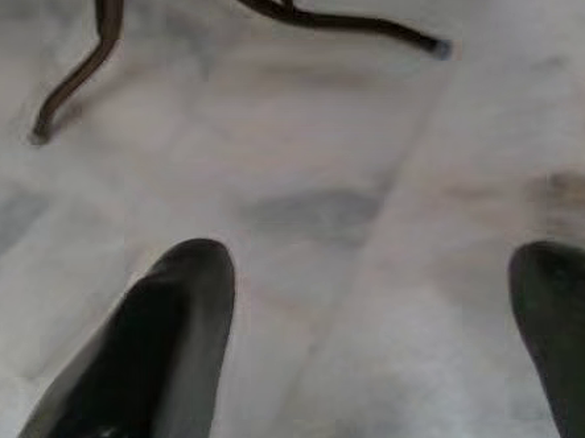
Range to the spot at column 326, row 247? The camera's distance to the spot at column 326, row 247 comes out to 71.8 cm.
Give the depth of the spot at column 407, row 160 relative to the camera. From where the picture was taken, the spot at column 407, row 160 is about 74.4 cm away.
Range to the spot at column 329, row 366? From the lens, the spot at column 329, row 366 is about 66.4 cm away.
